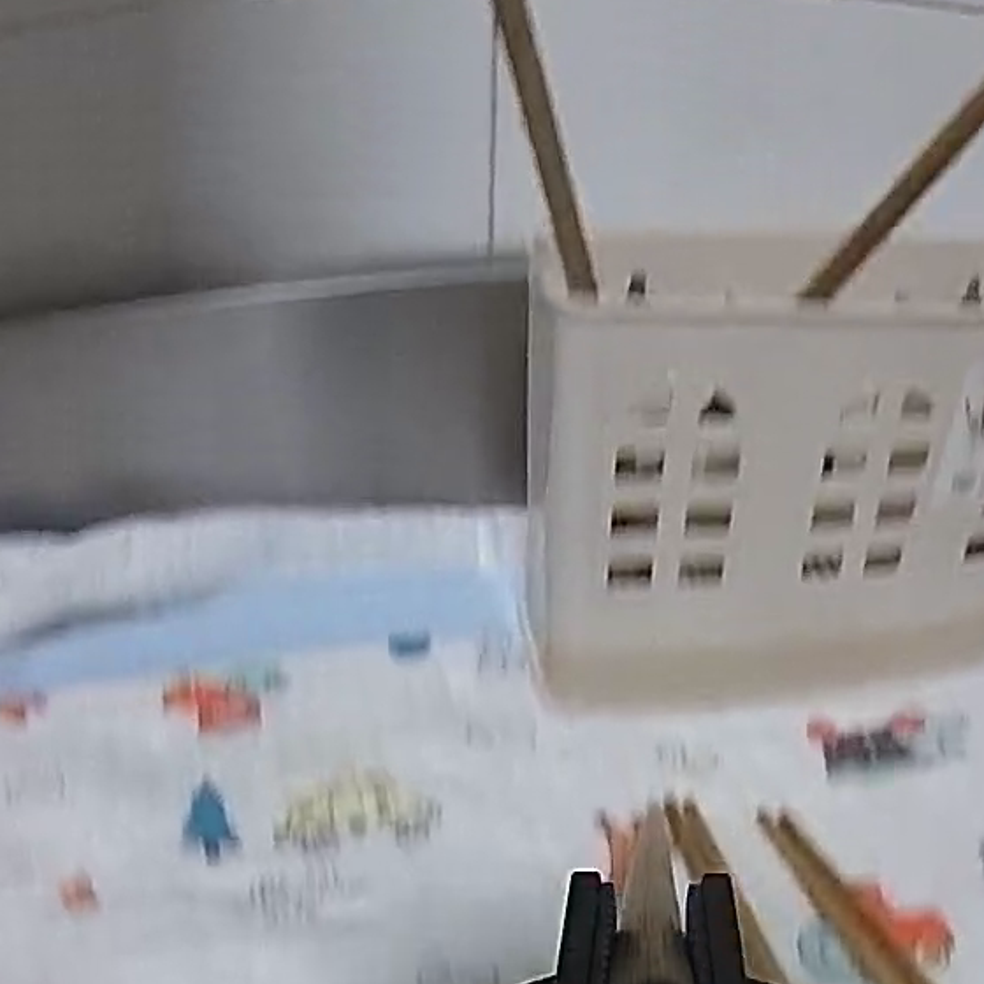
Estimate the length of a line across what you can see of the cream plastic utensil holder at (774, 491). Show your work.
Physical span ≈ 15.3 cm
Edge pixels: (817, 236), (817, 684)
Span in the image = 684 − 236 = 448 px
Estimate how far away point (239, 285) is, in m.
0.375
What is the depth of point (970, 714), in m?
0.372
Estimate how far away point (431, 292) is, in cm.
37.1
